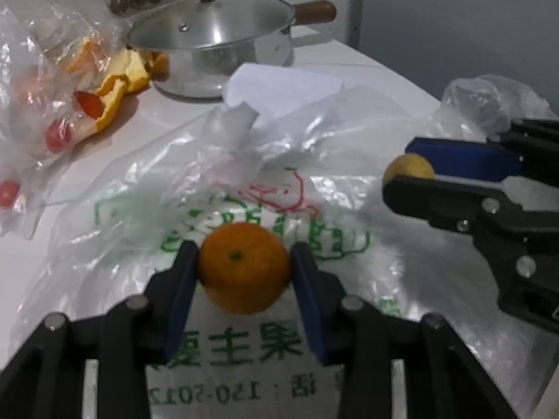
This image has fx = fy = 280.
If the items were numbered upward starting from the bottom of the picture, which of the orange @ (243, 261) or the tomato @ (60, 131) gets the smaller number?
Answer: the orange
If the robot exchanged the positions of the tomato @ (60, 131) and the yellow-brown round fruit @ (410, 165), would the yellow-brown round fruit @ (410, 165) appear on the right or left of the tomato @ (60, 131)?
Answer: left
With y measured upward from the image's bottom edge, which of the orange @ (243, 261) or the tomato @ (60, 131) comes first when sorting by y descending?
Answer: the tomato
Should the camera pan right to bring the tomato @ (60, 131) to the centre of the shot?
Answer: no
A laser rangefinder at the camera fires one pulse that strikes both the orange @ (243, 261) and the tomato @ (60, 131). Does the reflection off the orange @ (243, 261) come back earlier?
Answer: yes
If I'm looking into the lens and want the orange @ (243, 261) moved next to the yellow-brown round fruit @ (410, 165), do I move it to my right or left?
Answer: left
